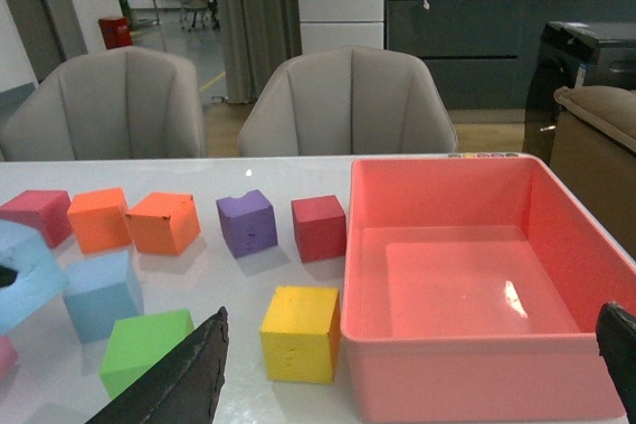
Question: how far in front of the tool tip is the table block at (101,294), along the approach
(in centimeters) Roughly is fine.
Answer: 26 cm

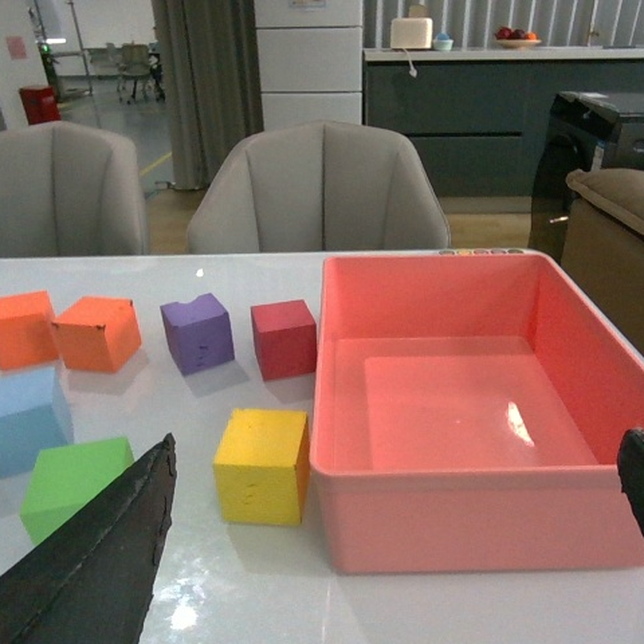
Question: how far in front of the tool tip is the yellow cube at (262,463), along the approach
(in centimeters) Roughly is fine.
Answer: 20 cm

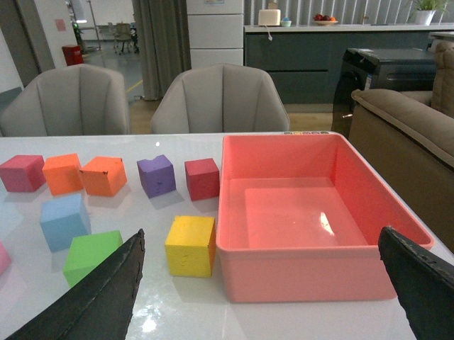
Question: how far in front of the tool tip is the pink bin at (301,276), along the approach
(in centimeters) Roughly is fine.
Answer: 15 cm

